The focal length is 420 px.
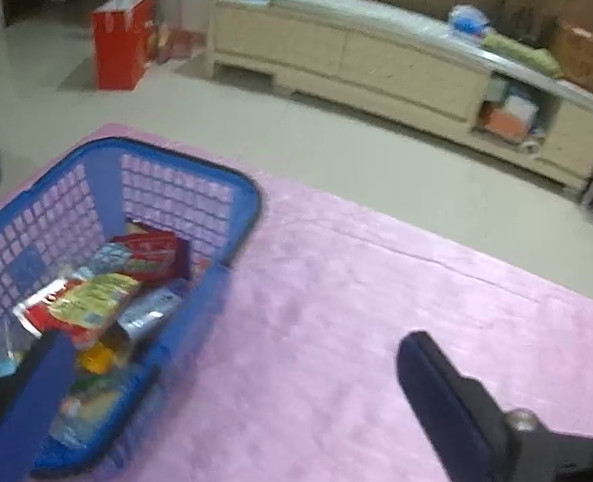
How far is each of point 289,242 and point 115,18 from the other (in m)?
1.355

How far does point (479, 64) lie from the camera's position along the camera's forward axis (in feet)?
4.285

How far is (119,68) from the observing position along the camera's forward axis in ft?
4.808

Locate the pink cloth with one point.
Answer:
[404, 299]

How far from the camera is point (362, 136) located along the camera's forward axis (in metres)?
1.501

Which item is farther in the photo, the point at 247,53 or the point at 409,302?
the point at 247,53

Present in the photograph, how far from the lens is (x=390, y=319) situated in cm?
40.7

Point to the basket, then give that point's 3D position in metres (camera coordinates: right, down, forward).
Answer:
[234, 191], at (-0.049, -0.040, 0.327)

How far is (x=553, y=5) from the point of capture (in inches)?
51.18

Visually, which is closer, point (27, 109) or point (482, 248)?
point (482, 248)

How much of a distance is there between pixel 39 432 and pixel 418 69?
5.153 feet

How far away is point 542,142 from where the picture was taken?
1.408 m

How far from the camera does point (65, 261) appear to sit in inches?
13.43

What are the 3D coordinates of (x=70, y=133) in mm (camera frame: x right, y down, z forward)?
(-793, -381, 1285)

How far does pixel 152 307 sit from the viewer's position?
1.014 feet

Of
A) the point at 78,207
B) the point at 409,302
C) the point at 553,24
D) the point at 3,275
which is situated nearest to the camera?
the point at 3,275

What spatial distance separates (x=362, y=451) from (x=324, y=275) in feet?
0.617

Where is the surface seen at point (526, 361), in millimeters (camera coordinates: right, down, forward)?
(254, 131, 389)

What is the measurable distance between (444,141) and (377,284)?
132.7cm
